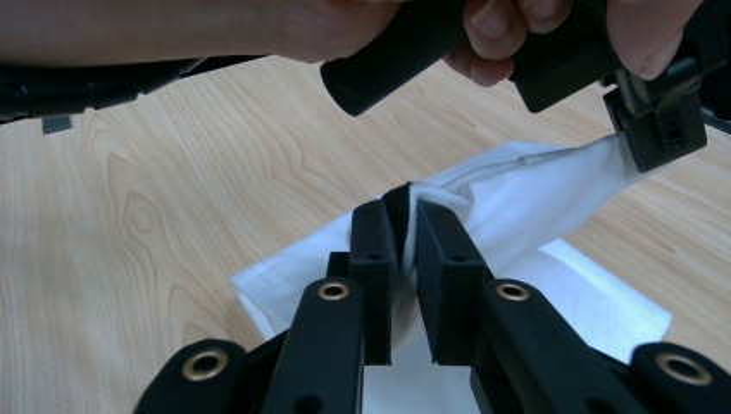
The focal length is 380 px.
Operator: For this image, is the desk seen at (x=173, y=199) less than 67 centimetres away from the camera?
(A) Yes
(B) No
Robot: (A) Yes
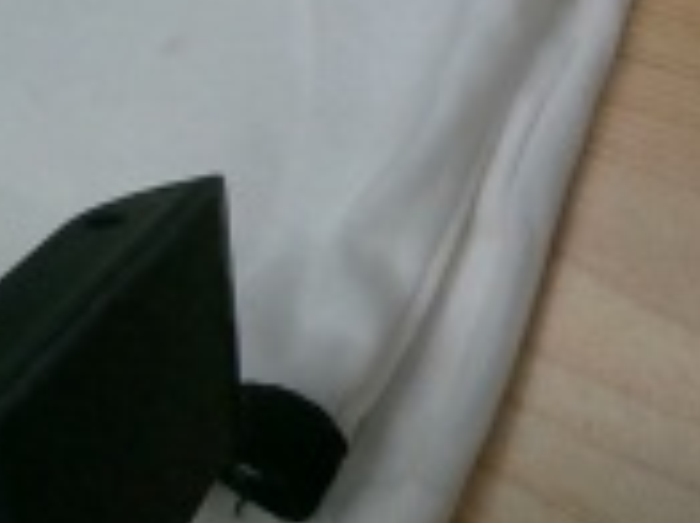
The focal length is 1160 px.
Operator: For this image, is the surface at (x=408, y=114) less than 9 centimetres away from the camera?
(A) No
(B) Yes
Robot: (A) No
